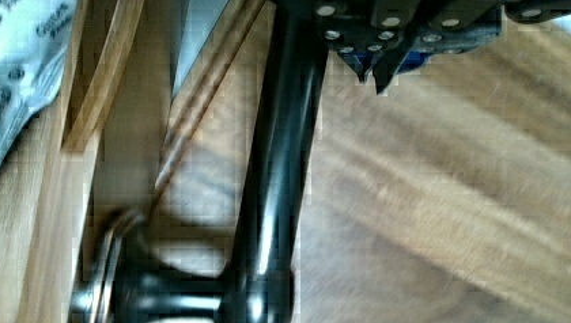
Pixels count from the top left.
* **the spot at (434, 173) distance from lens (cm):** 22
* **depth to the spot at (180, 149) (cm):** 21
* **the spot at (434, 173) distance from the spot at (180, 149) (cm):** 13
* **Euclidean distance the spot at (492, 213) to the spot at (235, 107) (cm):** 15
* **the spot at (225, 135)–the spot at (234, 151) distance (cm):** 1
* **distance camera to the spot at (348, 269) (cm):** 22
